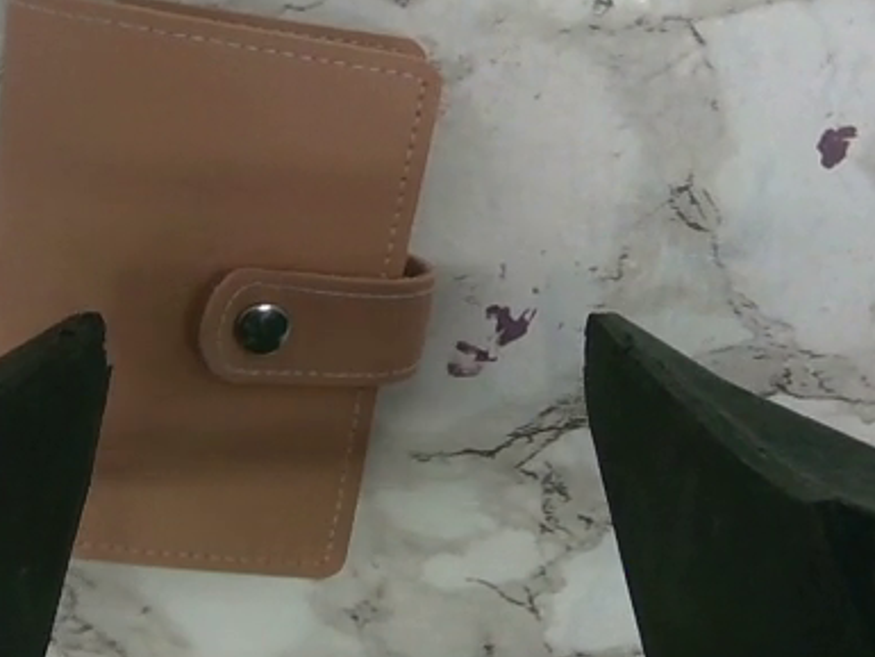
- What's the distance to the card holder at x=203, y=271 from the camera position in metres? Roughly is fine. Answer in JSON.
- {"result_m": 0.16}
